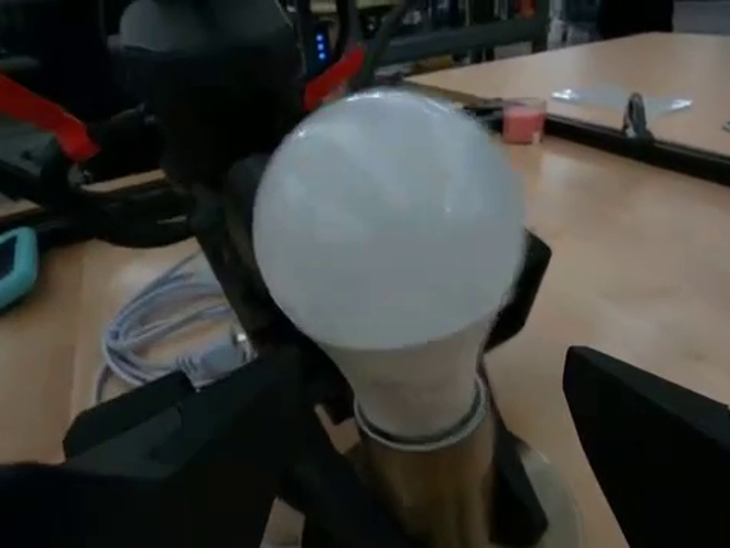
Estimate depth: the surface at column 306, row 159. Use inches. 3.6 in
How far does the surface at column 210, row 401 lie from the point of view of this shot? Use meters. 0.077 m
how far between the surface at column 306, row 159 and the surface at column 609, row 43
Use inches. 50.6 in
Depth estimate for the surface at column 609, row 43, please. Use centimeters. 112.2 cm
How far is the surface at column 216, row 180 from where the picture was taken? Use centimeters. 19.3 cm
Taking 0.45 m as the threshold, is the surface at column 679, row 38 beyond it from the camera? Yep
